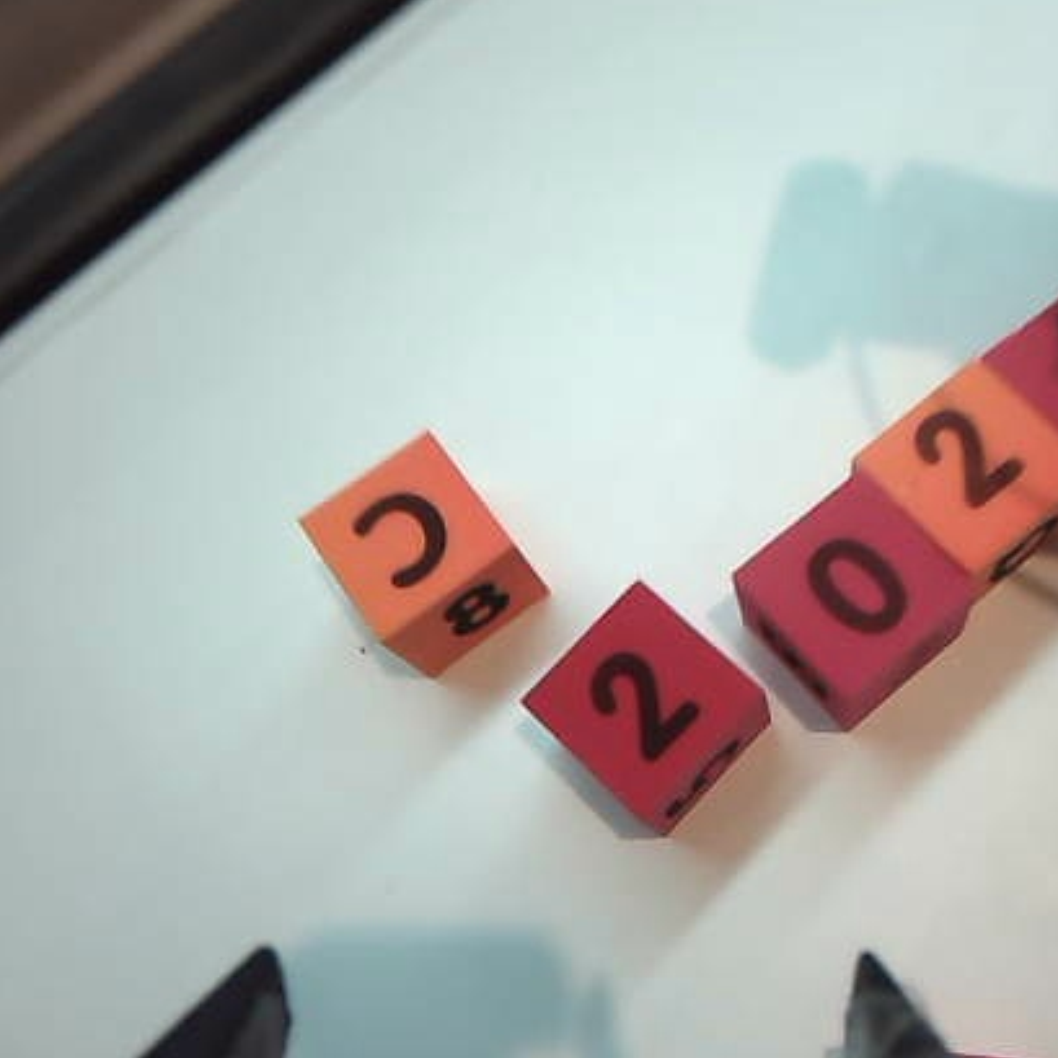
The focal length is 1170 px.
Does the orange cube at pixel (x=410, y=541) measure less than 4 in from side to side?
Yes.
